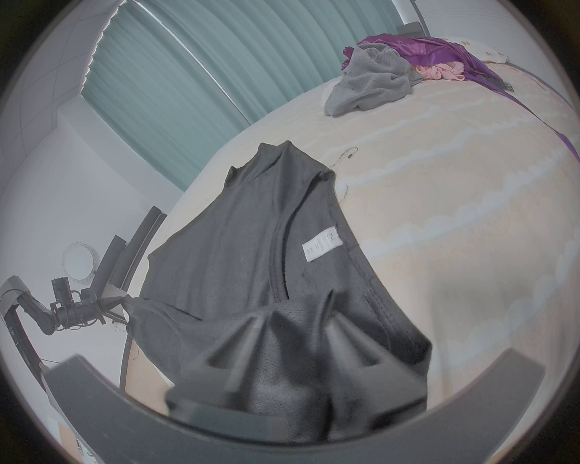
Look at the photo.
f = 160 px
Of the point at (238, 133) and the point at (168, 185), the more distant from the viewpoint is the point at (168, 185).
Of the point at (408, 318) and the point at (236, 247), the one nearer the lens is the point at (408, 318).
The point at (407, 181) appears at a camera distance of 4.4 inches.
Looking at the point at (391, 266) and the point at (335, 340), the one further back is the point at (391, 266).
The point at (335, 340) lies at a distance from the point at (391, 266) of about 2.3 inches.
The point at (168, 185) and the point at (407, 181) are 112.3 inches apart.
